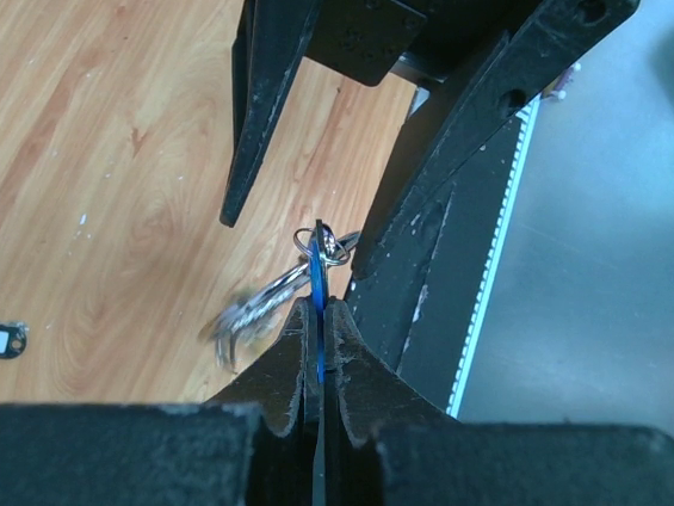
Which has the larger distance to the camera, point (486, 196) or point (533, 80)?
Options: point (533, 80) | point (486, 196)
point (486, 196)

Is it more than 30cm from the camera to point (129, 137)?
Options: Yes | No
Yes

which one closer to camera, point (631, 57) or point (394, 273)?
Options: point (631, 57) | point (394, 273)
point (394, 273)

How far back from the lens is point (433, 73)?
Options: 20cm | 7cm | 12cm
20cm

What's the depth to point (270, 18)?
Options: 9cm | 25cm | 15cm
15cm

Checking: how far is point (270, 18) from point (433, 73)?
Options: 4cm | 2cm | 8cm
8cm

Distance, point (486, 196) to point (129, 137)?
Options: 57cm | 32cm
32cm

